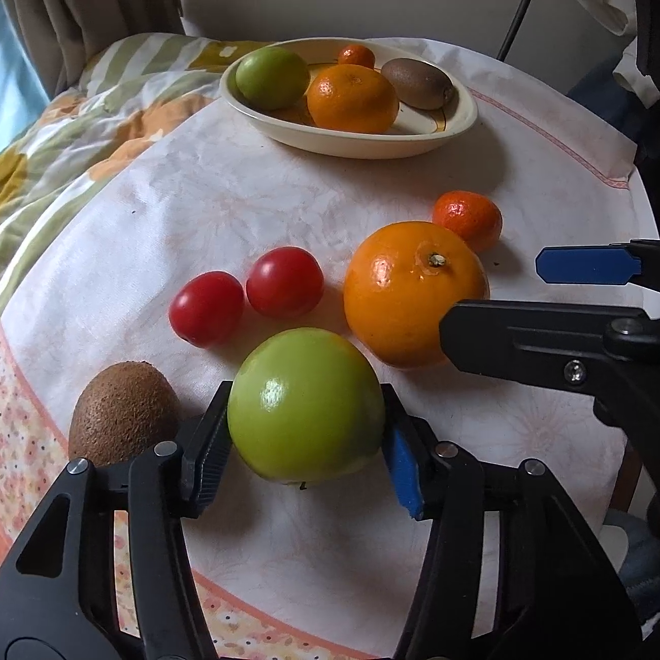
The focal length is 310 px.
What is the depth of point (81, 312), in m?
0.144
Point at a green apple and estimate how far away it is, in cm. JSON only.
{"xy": [307, 404], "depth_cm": 8.1}
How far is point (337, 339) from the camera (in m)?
0.101
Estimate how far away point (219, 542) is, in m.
0.103
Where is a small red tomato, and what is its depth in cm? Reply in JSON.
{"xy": [205, 312], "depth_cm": 12.2}
